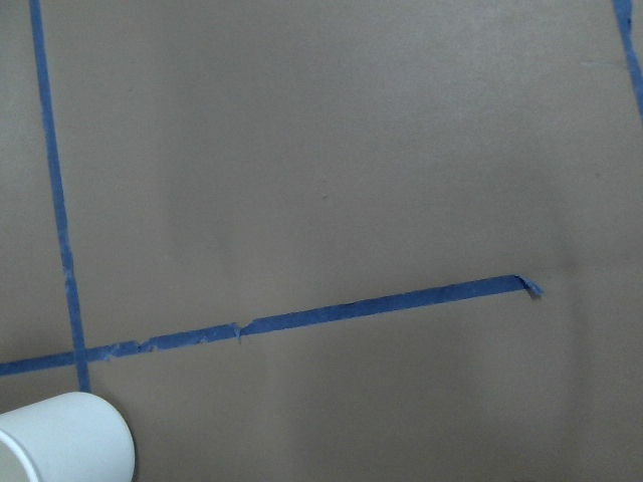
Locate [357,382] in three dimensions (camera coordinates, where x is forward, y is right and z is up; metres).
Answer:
(0.294, 0.022, -0.090)

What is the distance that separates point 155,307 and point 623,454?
0.304m

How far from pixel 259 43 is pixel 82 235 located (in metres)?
0.192

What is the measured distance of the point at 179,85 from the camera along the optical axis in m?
0.335

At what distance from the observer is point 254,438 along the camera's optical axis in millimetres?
308

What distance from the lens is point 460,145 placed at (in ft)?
0.940

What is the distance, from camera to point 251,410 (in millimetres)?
309

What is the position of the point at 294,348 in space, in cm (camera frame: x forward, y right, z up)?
(30.5, -1.8, -7.2)

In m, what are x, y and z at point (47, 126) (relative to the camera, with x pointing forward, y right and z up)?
(0.360, -0.213, 0.088)

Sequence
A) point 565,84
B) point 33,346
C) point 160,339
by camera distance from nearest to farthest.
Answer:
1. point 565,84
2. point 160,339
3. point 33,346

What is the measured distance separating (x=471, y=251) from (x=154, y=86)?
0.251 meters

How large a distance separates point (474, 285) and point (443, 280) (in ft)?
0.060

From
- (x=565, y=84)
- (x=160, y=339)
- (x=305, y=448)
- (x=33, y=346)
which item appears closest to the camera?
(x=565, y=84)

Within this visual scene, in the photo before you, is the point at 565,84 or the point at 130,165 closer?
the point at 565,84

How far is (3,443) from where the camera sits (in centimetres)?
24.6

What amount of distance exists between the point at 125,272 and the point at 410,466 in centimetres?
23.4

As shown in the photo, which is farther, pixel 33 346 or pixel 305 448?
pixel 33 346

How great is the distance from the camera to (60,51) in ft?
1.185

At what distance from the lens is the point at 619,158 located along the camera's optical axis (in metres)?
0.266

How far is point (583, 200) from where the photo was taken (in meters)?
0.269

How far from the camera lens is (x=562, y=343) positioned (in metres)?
0.268

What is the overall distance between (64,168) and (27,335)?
0.131m
